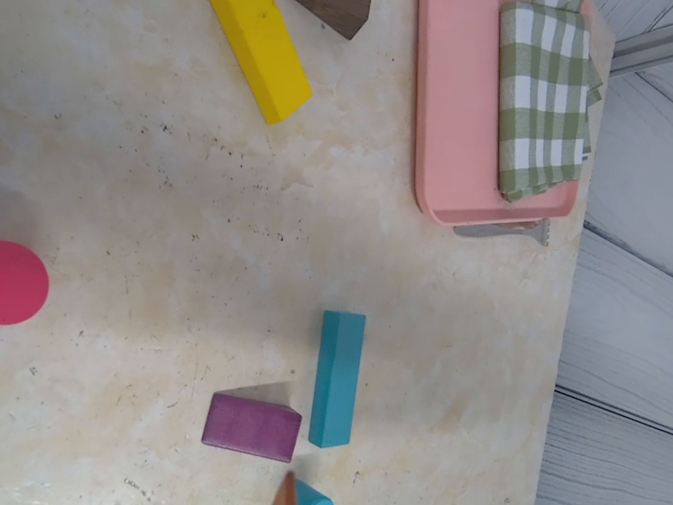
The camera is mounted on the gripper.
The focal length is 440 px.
Compute the norm of the vector from point 193,206 to point 305,3. (in millimeters) Digits only. -> 136
So how far away from us is point 47,466 in this picture (millimeters)? Digits only. -> 181
Point 77,433 or point 305,3: which one is farther away from the camera? -> point 305,3
How far are point 77,433 and point 503,217 from each other (millimeters)? Digits only. -> 428
depth of point 193,206
(in millimeters) Digits only. -> 239
What's the distance to point 314,301 from the camera position (millimeters)? Digits only. -> 311
How far is point 314,301 located from point 61,201 (millimeters)? Digits only. -> 173
